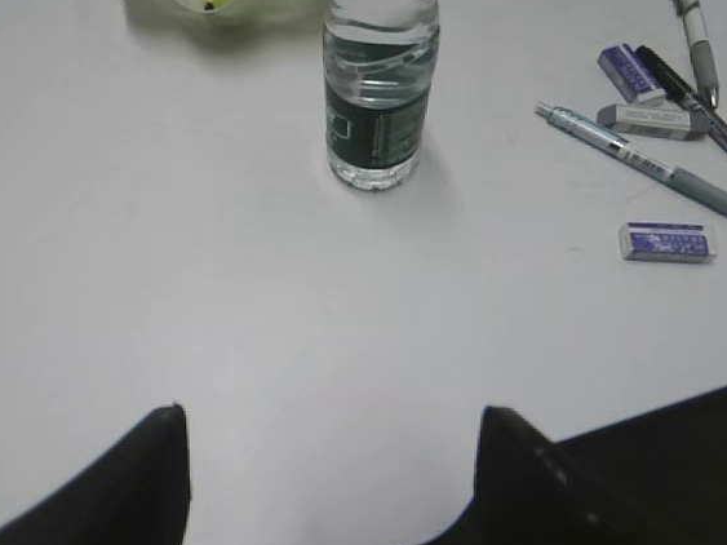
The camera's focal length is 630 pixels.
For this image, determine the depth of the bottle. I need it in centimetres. 32.9 centimeters.
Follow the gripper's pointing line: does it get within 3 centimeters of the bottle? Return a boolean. False
